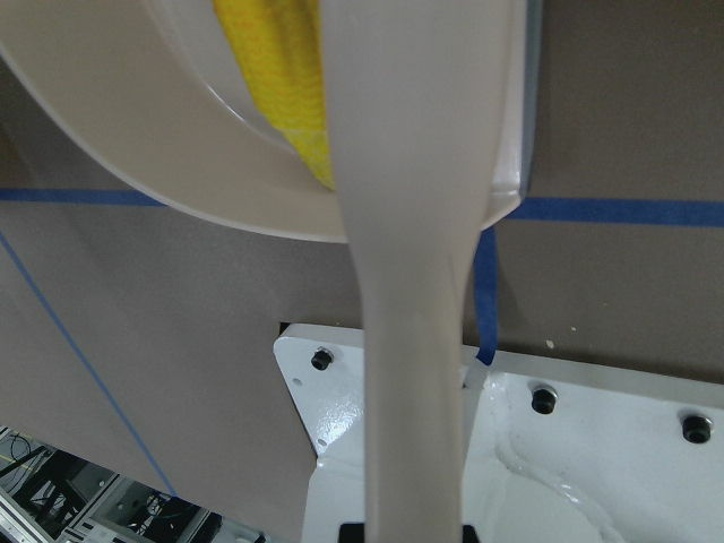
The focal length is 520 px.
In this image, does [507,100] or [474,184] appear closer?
[474,184]

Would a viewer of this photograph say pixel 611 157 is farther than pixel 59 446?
No

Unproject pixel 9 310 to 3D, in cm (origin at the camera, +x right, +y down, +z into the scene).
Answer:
(-34.0, 3.9, 50.2)

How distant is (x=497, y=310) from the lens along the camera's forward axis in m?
0.242

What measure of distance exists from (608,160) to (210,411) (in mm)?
367

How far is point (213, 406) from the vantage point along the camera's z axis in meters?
0.431

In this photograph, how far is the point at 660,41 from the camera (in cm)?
15.5

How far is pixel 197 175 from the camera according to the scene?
209 mm

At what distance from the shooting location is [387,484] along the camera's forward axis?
4.89 inches

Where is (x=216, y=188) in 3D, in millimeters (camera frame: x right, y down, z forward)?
(-58, -32, 207)

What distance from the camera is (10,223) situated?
1.305 feet

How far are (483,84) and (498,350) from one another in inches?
5.86

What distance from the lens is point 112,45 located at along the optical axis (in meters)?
0.203

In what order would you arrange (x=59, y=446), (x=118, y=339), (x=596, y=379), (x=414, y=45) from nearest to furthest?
(x=414, y=45)
(x=596, y=379)
(x=118, y=339)
(x=59, y=446)

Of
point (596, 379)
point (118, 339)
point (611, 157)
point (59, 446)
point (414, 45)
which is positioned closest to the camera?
point (414, 45)

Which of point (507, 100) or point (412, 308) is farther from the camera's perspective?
point (507, 100)

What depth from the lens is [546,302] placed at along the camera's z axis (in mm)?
227

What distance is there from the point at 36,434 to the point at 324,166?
0.741m

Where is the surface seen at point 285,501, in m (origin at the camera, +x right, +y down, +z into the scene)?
(-0.071, 0.213, 0.480)

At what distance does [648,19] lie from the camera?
0.153 m

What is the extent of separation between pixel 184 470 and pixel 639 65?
548 mm

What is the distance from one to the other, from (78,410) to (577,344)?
55.9cm

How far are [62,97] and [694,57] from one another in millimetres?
208
